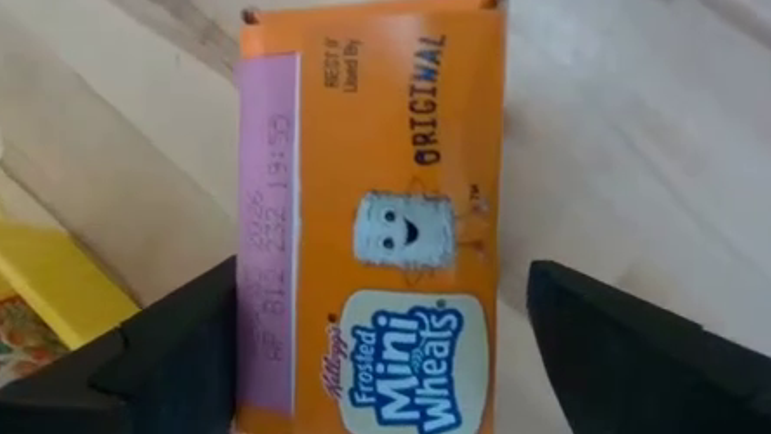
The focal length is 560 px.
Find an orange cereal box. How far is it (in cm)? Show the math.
Position in the image: (369, 80)
Edge pixels: (240, 224), (495, 232)
Span in the image = √((495 - 240)² + (232 - 224)²) = 255 px
Physical span ≈ 3.8 cm
Depth = focal length · physical span / span in the image = 560 · 3.8 / 255 = 8.3 cm
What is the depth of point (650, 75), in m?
0.182
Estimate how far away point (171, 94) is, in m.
0.225
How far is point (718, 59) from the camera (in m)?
0.177
